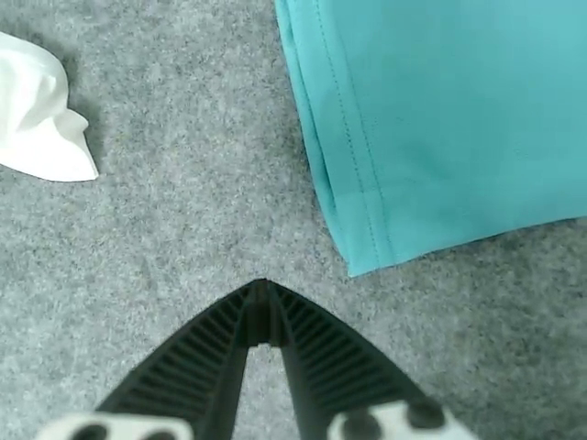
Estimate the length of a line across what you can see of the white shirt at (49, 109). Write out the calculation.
Actual span ≈ 5.3 cm
Opposite edges: (49, 52), (49, 179)
Apparent span = 179 − 52 = 127 px
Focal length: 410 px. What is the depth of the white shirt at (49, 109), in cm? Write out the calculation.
Distance from the camera = focal length × actual span ÷ apparent span = 410 × 5.3 ÷ 127 = 17.1 cm
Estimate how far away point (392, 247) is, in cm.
17.9
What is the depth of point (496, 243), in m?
0.179
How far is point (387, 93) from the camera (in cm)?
17.0
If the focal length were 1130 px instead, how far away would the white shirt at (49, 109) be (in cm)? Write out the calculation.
Distance from the camera = focal length × actual span ÷ apparent span = 1130 × 5.3 ÷ 127 = 47.2 cm
